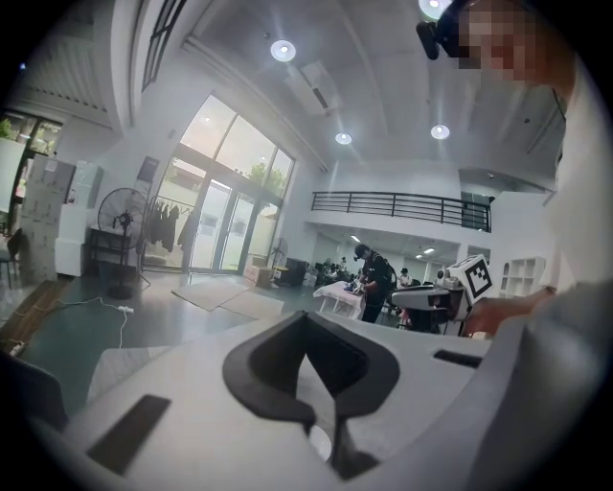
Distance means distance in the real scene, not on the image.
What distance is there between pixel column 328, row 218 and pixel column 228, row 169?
Around 3721 millimeters.
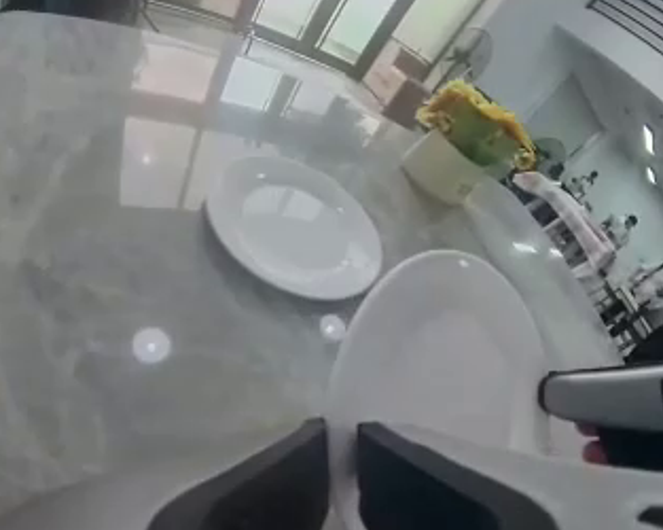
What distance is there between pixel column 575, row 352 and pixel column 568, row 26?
Around 5595 millimeters.
